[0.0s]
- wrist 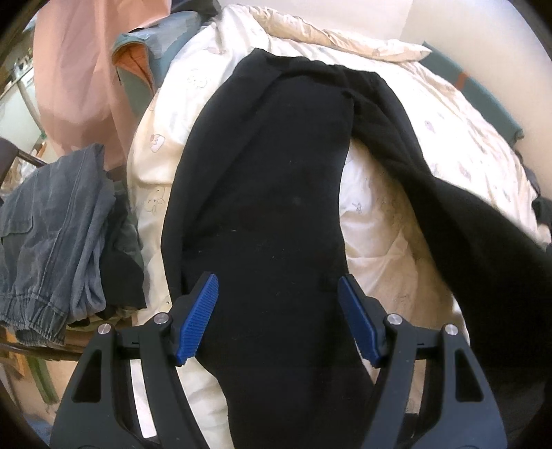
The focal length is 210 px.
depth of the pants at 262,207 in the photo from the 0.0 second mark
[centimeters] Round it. 26
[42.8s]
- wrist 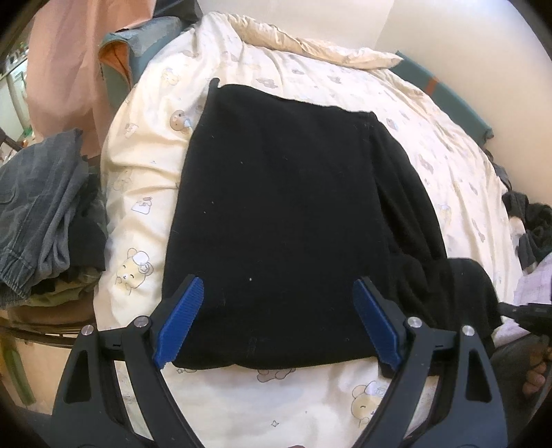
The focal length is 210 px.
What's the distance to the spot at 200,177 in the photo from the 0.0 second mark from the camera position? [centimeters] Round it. 25
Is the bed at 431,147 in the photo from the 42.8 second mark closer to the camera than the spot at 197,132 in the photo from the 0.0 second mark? nope
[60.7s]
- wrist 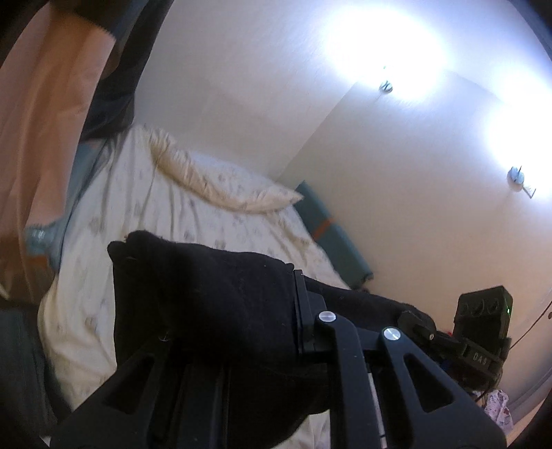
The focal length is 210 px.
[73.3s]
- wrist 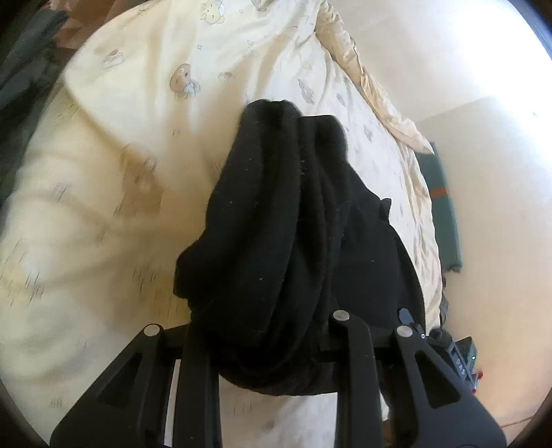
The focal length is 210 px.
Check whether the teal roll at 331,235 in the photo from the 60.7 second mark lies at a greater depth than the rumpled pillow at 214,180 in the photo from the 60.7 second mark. yep
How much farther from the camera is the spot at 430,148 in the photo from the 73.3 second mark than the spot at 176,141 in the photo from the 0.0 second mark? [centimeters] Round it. 77
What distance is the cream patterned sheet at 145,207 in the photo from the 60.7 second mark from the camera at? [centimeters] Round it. 73
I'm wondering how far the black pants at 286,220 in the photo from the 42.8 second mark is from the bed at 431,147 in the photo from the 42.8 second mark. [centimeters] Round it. 64
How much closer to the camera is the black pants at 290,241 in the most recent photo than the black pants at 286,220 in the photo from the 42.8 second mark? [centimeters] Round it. 18
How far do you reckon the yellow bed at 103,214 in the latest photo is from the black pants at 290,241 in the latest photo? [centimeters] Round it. 15
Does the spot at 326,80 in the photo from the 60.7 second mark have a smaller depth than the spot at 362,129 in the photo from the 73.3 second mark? nope
